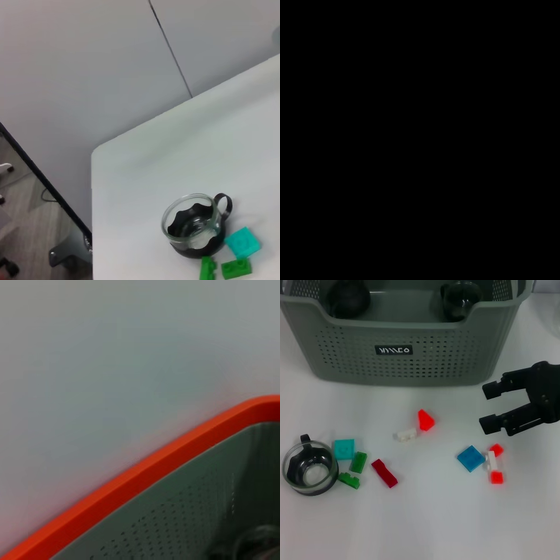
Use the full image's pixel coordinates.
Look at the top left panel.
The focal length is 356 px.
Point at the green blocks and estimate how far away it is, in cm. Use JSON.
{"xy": [224, 269], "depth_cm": 40.0}
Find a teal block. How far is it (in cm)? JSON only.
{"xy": [242, 243], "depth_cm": 42.0}
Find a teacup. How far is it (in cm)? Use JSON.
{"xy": [194, 225], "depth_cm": 46.6}
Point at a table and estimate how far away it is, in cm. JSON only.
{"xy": [203, 159], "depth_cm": 59.9}
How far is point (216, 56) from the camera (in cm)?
80.0
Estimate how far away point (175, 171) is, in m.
0.607
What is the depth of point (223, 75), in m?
0.824
